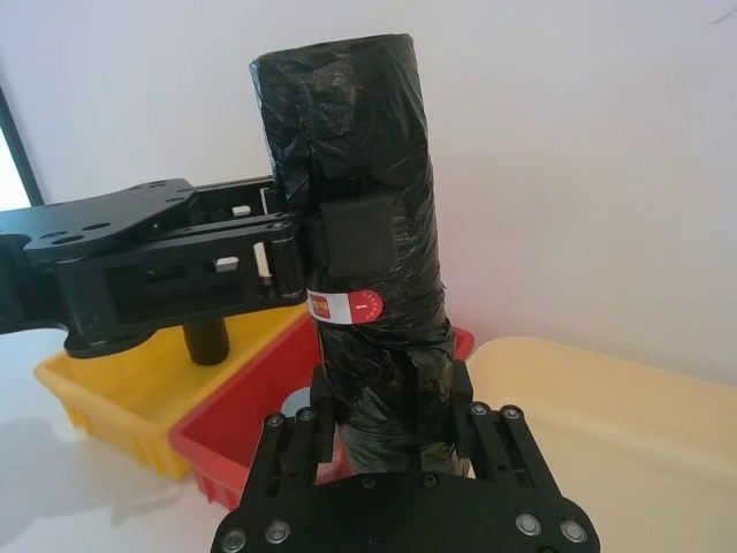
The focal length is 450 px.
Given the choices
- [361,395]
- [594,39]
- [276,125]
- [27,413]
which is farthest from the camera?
[27,413]

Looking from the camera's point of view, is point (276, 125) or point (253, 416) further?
point (253, 416)

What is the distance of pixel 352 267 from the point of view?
0.122 meters

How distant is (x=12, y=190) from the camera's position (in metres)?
0.725

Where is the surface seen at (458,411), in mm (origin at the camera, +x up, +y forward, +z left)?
(-45, 150, -29)

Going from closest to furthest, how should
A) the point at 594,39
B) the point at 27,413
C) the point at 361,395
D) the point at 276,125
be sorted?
the point at 276,125 → the point at 361,395 → the point at 594,39 → the point at 27,413

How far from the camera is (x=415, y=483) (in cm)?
11.2

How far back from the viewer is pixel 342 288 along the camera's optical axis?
12.2 centimetres

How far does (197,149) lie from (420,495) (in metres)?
0.622

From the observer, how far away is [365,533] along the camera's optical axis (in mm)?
99

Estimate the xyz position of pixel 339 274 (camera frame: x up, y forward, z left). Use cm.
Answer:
(0.1, 12.6, 0.9)

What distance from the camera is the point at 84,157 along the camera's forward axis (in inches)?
29.39

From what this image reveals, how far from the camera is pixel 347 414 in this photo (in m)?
0.156

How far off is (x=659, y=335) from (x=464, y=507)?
415 millimetres

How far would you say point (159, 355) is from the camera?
0.549m

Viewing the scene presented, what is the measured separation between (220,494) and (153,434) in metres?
0.073

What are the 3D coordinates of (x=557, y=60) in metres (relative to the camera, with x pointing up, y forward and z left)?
(0.183, 0.380, -0.158)

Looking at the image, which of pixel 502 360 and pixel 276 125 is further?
pixel 502 360

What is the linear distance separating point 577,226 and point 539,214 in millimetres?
37

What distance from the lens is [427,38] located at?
1.411 feet

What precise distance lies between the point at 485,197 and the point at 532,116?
3.58 inches

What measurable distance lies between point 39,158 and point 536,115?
2.597 ft

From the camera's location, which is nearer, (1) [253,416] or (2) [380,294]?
(2) [380,294]
